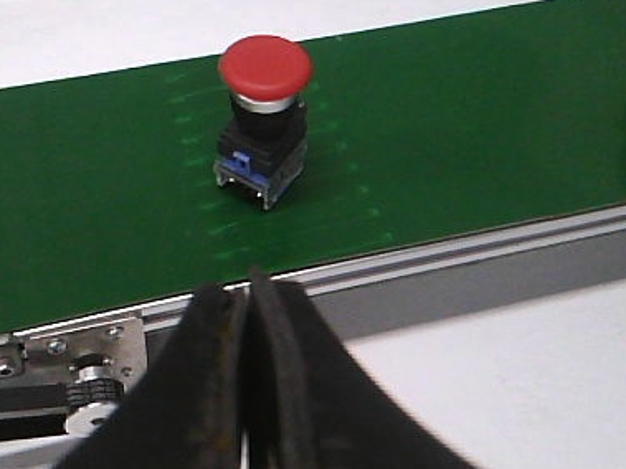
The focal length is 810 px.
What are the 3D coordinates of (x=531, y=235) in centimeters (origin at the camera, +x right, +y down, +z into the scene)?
(10.1, 0.0, 39.3)

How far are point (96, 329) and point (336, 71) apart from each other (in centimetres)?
19.4

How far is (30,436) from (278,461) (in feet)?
0.971

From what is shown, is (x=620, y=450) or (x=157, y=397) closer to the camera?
(x=157, y=397)

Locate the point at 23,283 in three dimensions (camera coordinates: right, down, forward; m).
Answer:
(-0.125, 0.021, 0.347)

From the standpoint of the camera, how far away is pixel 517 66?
45.6 centimetres

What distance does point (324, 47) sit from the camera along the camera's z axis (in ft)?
1.492

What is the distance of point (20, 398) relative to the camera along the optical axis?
0.334 m

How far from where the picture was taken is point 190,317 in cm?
9.8

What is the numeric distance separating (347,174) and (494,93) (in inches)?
4.01

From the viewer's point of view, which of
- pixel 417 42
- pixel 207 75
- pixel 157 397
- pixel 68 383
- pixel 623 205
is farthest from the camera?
pixel 417 42

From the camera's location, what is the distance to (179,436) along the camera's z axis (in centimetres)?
7.3

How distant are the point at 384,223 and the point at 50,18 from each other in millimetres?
316

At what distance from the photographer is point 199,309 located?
0.332 feet

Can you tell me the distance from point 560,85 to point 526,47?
0.109ft

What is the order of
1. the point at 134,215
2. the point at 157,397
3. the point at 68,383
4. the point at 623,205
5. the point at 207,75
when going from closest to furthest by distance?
1. the point at 157,397
2. the point at 68,383
3. the point at 134,215
4. the point at 623,205
5. the point at 207,75

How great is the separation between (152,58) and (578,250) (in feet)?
0.970

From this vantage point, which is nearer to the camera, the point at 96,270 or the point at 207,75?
the point at 96,270

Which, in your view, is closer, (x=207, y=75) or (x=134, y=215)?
(x=134, y=215)

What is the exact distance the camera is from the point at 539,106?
0.437m

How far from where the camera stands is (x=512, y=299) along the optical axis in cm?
44.5

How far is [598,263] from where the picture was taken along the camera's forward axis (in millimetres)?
442

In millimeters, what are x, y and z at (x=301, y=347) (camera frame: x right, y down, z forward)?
(-1, 12, 92)
